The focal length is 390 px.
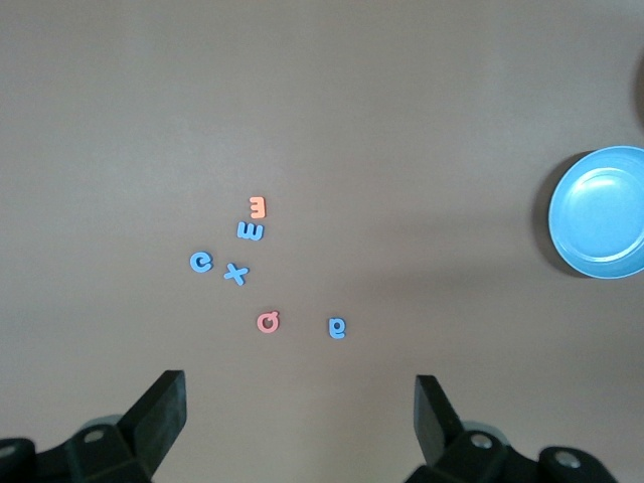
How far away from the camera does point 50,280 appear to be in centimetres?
60.7

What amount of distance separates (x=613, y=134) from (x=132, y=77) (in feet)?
2.374

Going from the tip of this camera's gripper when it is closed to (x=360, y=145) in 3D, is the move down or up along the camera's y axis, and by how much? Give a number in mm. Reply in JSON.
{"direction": "up", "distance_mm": 213}

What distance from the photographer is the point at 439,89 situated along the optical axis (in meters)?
0.574

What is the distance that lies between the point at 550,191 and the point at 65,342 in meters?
0.801

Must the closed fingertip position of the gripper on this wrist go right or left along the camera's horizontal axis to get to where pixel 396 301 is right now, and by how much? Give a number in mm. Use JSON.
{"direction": "right", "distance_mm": 124}

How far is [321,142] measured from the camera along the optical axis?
58.3cm

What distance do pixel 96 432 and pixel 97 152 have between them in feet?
1.908

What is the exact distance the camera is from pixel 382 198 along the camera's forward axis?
59.5 cm

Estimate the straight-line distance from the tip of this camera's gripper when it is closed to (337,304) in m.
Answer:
0.455

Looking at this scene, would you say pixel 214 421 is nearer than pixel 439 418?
No

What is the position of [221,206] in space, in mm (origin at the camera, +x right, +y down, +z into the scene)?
(-158, -60, 595)

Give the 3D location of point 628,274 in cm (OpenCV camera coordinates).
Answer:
(46.2, 4.3, 58.8)

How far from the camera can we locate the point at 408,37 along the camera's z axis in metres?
0.564

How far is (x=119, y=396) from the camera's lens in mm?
634

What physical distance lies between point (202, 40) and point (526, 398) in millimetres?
757

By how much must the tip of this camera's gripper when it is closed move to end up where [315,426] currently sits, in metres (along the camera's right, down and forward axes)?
(-0.006, 0.237, 0.480)

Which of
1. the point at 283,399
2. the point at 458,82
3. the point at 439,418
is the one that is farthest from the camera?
the point at 283,399

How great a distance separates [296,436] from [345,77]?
57.4 cm

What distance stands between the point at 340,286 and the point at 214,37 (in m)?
0.412

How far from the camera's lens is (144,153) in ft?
1.912

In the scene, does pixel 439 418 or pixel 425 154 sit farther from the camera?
pixel 425 154

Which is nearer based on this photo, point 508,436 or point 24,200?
point 24,200

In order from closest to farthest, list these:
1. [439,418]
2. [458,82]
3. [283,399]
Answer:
[439,418], [458,82], [283,399]

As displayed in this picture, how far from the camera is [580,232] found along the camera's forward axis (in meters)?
0.600

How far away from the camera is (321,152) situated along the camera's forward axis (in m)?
0.585

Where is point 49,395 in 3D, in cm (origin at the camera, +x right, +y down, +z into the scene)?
(-45.1, 24.6, 63.3)
